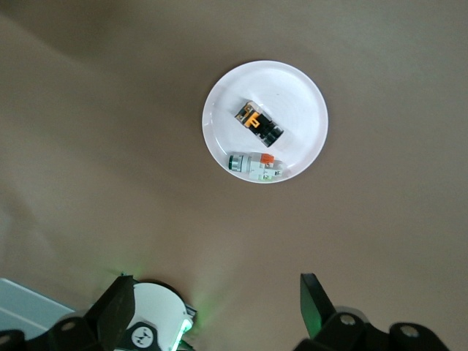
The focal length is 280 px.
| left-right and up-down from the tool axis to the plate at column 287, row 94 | 0.09 metres right, 0.15 metres up |
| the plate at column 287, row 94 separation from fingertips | 0.31 metres |
